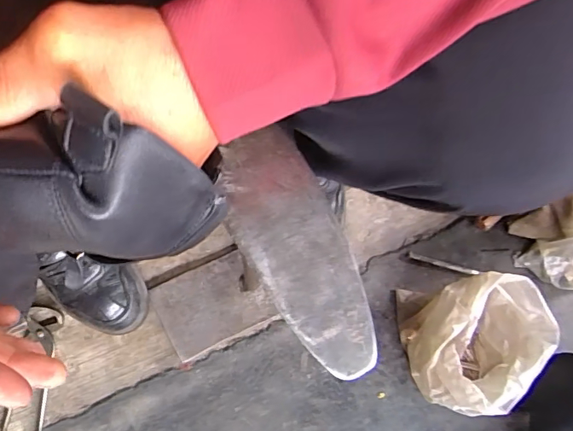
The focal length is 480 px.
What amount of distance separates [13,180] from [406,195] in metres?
0.187

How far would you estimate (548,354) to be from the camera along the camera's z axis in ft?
1.697

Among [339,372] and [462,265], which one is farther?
[462,265]

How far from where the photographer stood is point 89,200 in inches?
6.23

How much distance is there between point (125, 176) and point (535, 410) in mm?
559

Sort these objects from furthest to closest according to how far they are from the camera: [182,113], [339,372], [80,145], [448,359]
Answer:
[448,359] > [339,372] > [182,113] > [80,145]

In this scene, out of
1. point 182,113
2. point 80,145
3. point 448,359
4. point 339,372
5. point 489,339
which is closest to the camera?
point 80,145

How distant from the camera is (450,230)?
2.104 feet

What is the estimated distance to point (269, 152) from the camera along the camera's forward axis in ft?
0.886

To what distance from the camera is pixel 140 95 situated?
17.0 cm

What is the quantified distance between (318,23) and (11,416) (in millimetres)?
564

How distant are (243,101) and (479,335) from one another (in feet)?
1.692

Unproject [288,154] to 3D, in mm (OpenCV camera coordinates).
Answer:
(-1, -32, 270)

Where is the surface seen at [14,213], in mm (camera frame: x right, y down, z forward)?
(-100, -1, 164)

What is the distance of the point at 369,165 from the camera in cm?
26.7

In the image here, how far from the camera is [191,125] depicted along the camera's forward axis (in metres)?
0.185

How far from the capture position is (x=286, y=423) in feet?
1.798

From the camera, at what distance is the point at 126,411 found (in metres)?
0.533

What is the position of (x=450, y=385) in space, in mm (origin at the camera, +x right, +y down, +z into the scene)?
(163, 175, 501)

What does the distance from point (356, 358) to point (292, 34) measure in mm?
165

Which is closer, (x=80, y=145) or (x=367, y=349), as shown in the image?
(x=80, y=145)

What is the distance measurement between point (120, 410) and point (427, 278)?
1.334 ft
